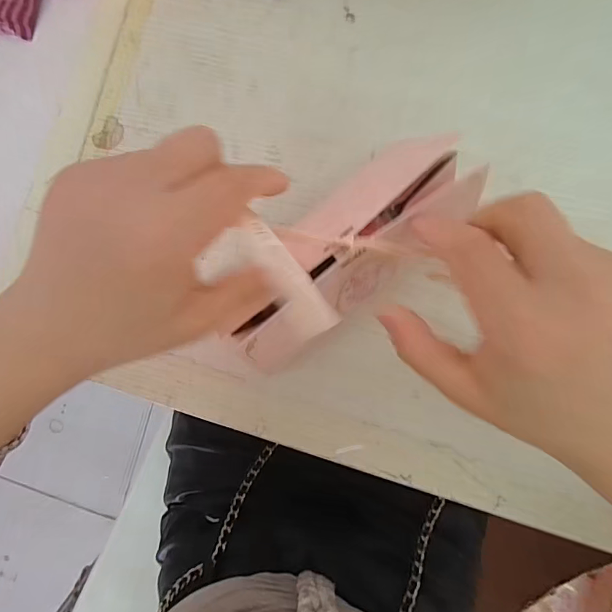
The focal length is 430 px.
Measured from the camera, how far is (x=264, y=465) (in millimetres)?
439

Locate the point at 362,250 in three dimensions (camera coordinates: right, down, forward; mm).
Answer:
(26, -28, 218)

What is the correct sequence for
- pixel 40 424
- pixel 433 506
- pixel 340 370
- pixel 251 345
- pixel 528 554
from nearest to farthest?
pixel 251 345
pixel 340 370
pixel 433 506
pixel 528 554
pixel 40 424

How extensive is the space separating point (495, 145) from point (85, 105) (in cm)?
30.3

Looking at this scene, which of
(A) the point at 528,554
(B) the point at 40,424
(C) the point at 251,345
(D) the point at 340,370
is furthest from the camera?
(B) the point at 40,424

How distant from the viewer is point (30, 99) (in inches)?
12.25

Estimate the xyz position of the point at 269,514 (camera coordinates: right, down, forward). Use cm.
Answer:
(-3.7, 19.6, 40.6)

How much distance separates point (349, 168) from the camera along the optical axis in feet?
0.989

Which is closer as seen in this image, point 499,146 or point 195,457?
point 499,146

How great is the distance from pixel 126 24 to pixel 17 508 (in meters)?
1.132

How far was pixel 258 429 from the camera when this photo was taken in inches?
11.56

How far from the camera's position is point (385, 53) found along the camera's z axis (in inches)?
12.33

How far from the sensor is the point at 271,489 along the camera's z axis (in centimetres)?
41.6

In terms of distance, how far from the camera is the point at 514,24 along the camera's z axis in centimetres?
31.7

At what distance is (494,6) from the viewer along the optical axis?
318mm

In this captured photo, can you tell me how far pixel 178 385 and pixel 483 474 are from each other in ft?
0.686

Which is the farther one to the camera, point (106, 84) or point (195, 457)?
point (195, 457)

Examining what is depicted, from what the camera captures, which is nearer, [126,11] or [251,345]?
[251,345]

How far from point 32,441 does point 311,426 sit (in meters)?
0.926

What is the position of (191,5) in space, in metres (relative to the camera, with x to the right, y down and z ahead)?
(-0.091, -0.234, 0.316)

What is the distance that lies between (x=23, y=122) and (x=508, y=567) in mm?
695

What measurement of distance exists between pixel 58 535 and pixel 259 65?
122.3cm

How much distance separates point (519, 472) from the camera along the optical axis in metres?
0.295
